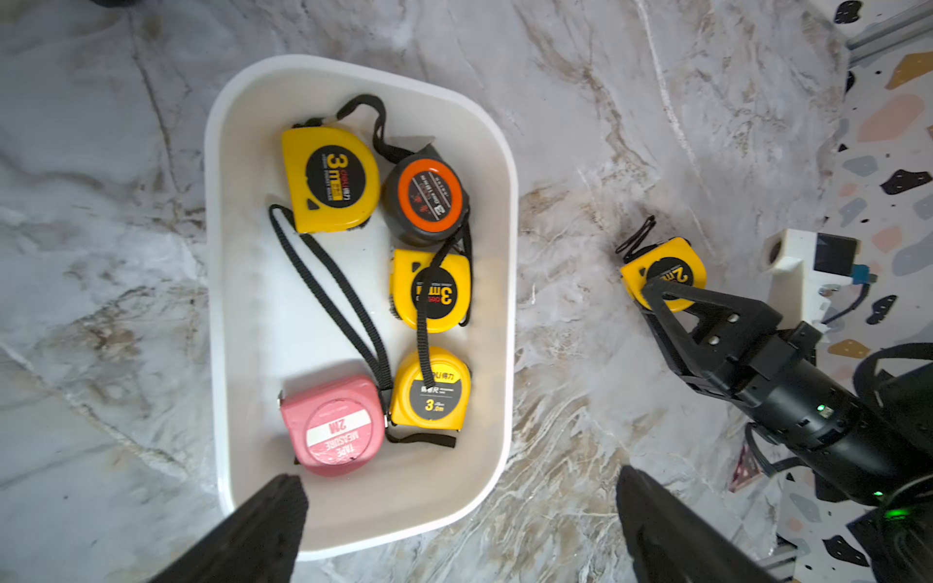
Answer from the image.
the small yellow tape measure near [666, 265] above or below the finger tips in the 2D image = above
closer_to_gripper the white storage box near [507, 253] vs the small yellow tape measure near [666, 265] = white storage box
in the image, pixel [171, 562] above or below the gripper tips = below
